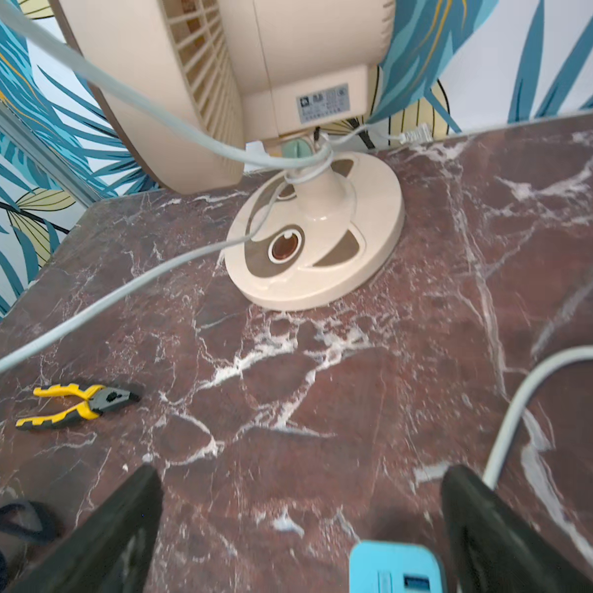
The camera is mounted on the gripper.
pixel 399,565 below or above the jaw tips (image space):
Below
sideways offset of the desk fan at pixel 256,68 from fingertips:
3 centimetres left
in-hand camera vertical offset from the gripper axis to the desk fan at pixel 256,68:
11 centimetres up
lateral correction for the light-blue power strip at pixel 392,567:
Right
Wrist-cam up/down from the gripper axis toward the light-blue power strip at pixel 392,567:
Down
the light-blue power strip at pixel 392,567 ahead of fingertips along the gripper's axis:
4 centimetres
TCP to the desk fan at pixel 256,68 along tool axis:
21 centimetres
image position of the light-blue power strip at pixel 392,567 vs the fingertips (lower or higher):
Lower
